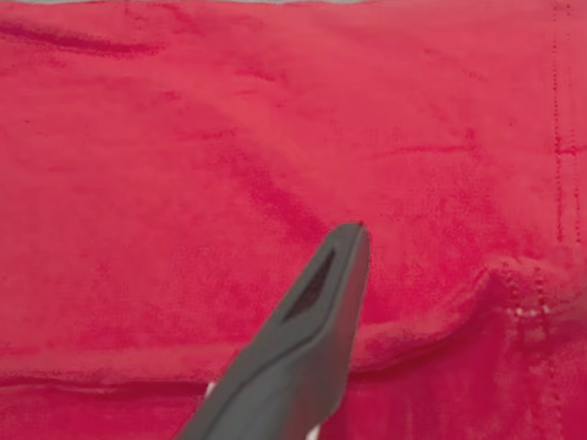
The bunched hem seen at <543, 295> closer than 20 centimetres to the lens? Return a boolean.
true

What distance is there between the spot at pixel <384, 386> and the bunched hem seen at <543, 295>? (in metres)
around 0.038 metres

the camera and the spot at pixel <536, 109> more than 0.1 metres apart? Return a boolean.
true

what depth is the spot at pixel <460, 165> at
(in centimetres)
around 16.8 centimetres

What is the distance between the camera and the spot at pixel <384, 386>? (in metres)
around 0.127 metres

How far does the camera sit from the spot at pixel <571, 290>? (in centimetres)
around 12.1 centimetres

